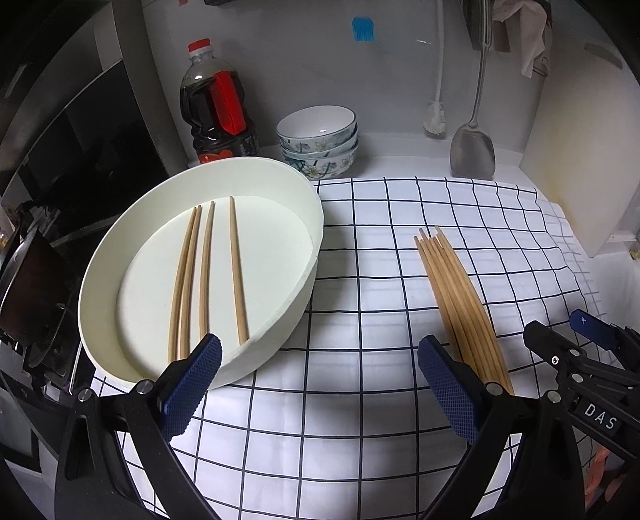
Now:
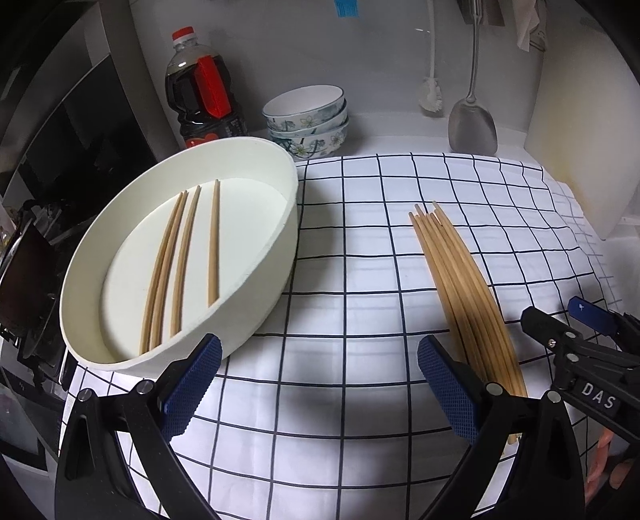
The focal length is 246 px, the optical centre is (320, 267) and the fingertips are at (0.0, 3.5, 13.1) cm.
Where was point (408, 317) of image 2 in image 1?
[415, 332]
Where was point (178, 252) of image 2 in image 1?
[199, 267]
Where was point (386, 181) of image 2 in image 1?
[393, 204]
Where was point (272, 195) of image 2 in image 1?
[287, 215]
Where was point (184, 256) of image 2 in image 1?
[205, 272]
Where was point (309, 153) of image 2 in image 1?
[321, 174]
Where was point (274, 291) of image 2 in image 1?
[301, 311]
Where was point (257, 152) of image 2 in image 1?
[274, 173]
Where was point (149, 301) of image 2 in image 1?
[173, 317]
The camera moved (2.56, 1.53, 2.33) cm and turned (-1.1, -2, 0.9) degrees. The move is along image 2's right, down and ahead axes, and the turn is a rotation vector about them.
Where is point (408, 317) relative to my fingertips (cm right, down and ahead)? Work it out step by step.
Same point in image 1: (415, 332)
Lens distortion: too large to triangulate
Estimated depth ≈ 18.7 cm
Right of the camera ≈ 7.2 cm
Down from the camera ≈ 4.0 cm
Offset = (right, down, depth) - fingertips = (7.2, 4.0, 18.7) - (0.0, 3.5, 13.1) = (7.2, 0.5, 5.6) cm
Between the fingers? no
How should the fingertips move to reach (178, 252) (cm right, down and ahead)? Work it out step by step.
Same point in image 1: (199, 267)
Lens distortion: too large to triangulate
Estimated depth ≈ 23.3 cm
Right of the camera ≈ -15.3 cm
Down from the camera ≈ -1.6 cm
Offset = (right, down, depth) - fingertips = (-15.3, -1.6, 23.3) - (0.0, 3.5, 13.1) = (-15.3, -5.1, 10.2) cm
Between the fingers? no
